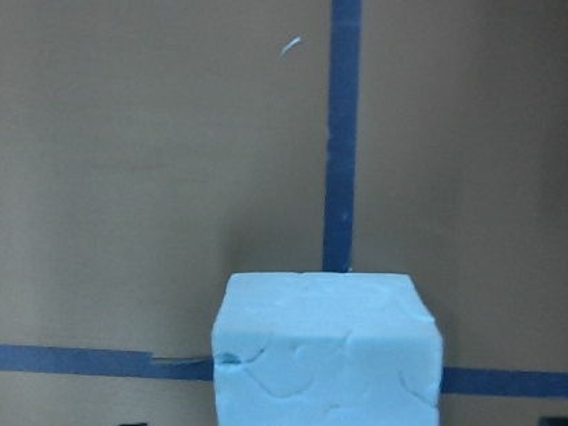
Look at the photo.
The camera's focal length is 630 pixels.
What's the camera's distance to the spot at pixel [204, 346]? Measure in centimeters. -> About 20.6 cm.
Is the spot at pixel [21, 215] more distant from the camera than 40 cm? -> No.
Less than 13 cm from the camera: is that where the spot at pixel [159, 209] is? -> No.
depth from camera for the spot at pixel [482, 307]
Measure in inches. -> About 7.8 in.
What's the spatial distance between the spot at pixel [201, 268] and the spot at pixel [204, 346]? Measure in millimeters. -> About 26 mm.
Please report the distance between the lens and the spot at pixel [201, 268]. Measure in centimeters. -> About 20.1 cm.
